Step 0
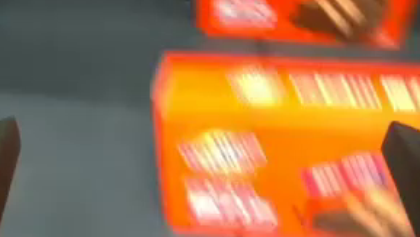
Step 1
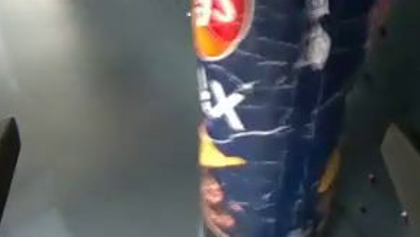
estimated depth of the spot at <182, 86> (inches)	14
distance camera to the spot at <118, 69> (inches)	15
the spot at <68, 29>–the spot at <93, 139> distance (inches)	6
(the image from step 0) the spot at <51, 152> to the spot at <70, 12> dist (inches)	7
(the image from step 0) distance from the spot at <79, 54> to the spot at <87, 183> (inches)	6
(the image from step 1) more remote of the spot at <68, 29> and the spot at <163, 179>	spot at <68, 29>
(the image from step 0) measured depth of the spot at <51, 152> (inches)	13
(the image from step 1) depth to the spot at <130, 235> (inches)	11
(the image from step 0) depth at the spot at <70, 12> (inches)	18
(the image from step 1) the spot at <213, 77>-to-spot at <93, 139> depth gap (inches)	6
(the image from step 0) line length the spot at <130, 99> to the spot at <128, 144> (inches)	2
